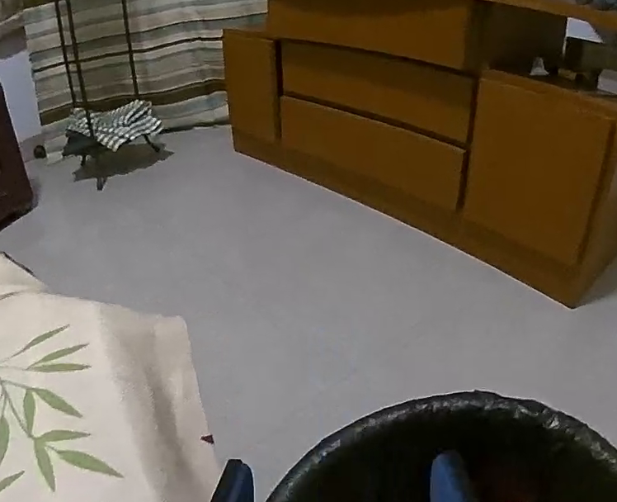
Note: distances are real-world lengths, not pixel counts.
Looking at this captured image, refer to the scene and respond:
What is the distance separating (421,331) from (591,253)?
442mm

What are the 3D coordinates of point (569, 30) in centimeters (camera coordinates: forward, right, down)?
(130.3, 76.8, -71.7)

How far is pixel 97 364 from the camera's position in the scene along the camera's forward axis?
0.200 m

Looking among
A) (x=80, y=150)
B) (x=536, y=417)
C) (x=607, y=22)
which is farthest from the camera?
(x=80, y=150)

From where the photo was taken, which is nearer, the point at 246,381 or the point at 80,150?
the point at 246,381

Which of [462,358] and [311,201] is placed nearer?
[462,358]

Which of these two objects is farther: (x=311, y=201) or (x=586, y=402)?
(x=311, y=201)

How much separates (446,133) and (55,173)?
1.656 m

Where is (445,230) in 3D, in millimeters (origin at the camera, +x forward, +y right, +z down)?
(1321, 364, -60)

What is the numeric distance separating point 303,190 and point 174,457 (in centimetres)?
148.7

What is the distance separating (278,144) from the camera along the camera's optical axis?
5.551 feet

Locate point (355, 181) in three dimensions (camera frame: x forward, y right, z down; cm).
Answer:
(150.9, 13.9, -21.1)

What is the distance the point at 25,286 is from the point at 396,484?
290 mm

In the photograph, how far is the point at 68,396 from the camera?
182 millimetres

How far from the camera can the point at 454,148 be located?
1178mm

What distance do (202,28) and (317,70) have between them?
82.4cm

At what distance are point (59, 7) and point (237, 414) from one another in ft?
5.893

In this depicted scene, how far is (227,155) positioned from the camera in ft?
6.364

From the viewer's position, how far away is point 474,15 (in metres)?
0.962

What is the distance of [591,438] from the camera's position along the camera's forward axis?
0.258 metres

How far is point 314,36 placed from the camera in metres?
1.329

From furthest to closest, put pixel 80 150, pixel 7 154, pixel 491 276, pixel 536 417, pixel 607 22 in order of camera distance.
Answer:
pixel 80 150 → pixel 7 154 → pixel 491 276 → pixel 607 22 → pixel 536 417

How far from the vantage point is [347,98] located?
1.376 meters
